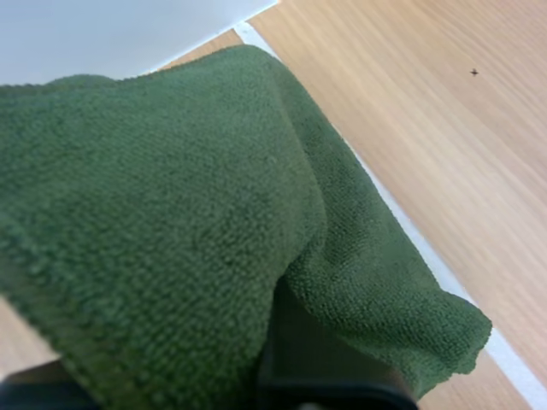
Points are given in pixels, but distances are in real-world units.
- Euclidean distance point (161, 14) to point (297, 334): 7.3in.
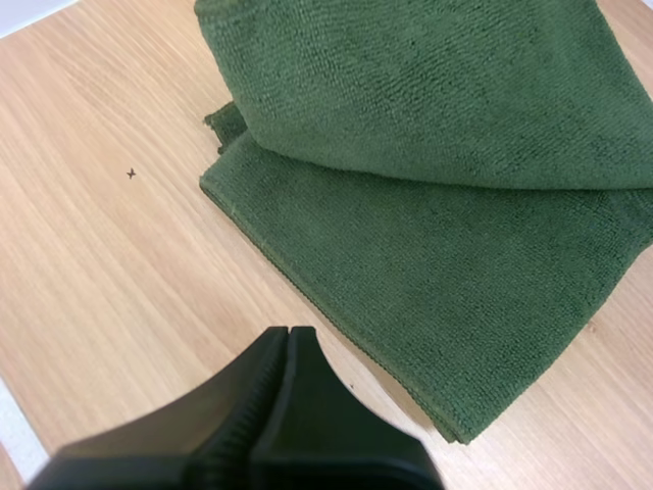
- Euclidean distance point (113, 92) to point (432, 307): 8.2in.
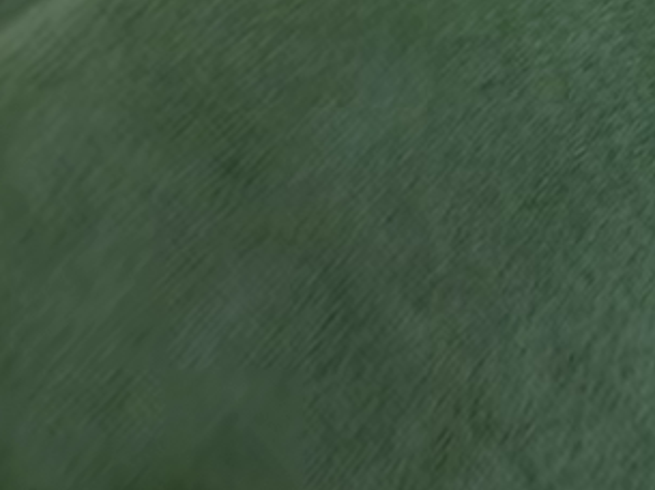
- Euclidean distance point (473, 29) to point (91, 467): 4.2in.
